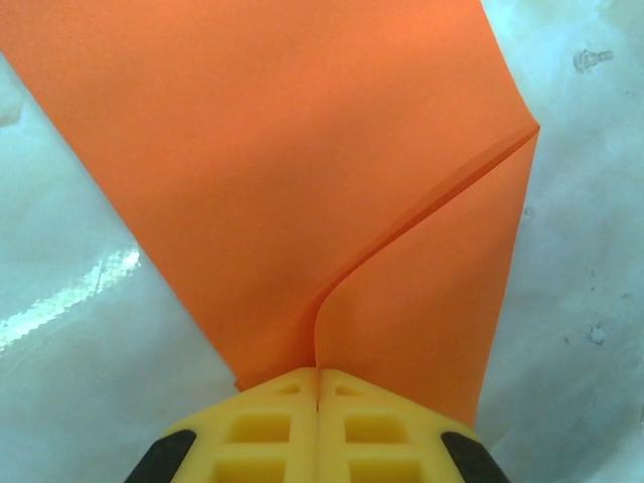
Can you tell how far the spot at pixel (616,280) is from the camera, in m?
0.118

What distance separates the spot at pixel (248,308) from the camera, in m?
0.088

What depth does the camera see the spot at pixel (298,30) at, in m?
0.085

Let me know the depth of the spot at pixel (73,180). Report lengths in m.
0.076

